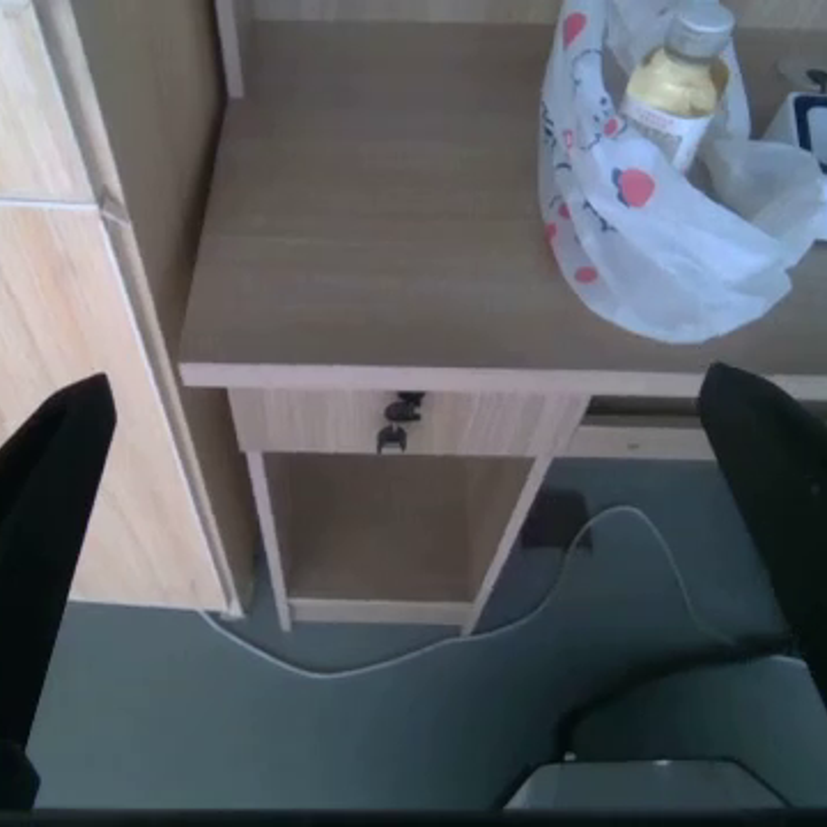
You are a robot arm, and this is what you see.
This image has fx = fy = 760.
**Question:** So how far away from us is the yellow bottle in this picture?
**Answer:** 20.4 inches

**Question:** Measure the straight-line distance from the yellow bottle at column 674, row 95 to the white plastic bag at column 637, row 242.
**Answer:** 4.0 inches

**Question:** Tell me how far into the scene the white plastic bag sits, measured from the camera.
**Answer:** 20.7 inches

